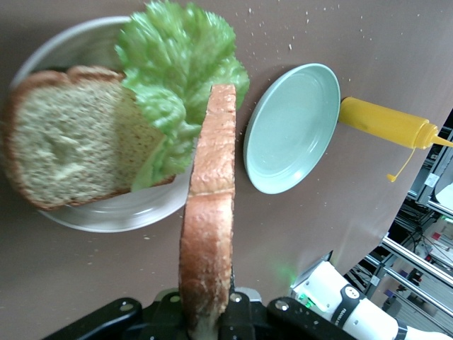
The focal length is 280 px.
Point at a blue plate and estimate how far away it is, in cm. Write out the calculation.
Position in the image: (294, 117)
Opposite edges: (260, 190), (322, 64)
Size in pixels = √((322 - 260)² + (190 - 64)²) = 140 px
Real size ≈ 19.9 cm
Distance = focal length × real size / size in pixels = 280 × 19.9 / 140 = 39.8 cm
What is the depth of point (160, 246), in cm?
37.0
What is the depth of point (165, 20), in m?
0.21
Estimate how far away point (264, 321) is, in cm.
10.8
